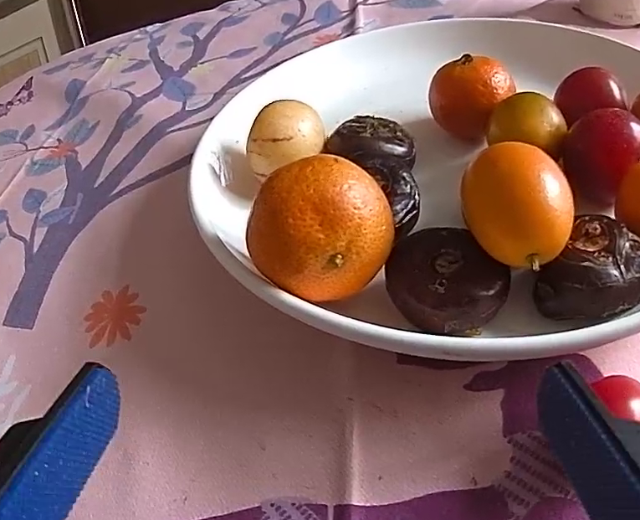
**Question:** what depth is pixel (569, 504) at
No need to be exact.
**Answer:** In camera coordinates, pixel (569, 504) has a depth of 0.13 m.

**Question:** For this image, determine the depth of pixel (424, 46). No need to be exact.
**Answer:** From the viewpoint of this photo, pixel (424, 46) is 0.30 m away.

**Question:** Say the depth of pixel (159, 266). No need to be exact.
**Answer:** From the lens, pixel (159, 266) is about 0.23 m away.

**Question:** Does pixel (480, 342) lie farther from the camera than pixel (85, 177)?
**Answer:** No.

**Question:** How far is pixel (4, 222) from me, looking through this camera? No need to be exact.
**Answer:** The camera's distance to pixel (4, 222) comes out to 0.29 m.

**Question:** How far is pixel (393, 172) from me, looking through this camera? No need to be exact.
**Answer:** The depth of pixel (393, 172) is 0.20 m.

